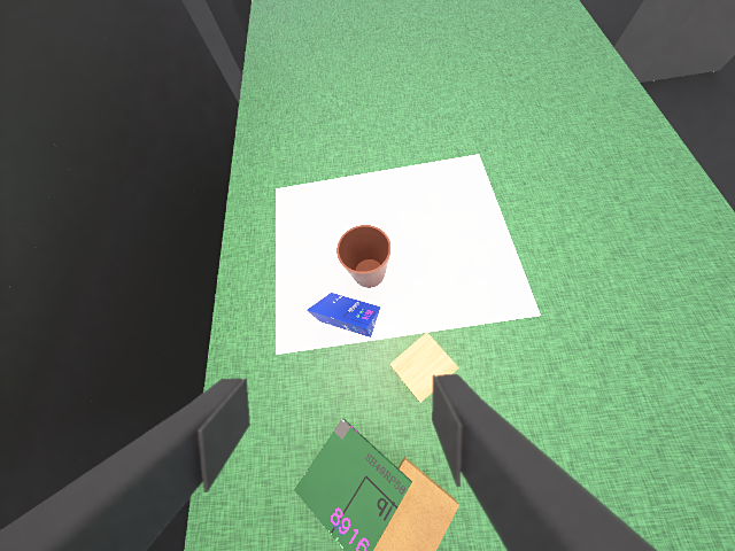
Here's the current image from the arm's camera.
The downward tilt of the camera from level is 67°.
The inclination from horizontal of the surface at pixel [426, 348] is 0°.
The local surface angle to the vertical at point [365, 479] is 80°.
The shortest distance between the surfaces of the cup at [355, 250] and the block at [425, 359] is 10 cm.
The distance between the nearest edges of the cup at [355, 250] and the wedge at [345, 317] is 2 cm.
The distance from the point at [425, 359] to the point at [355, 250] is 18 cm.
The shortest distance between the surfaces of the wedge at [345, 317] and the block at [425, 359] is 5 cm.
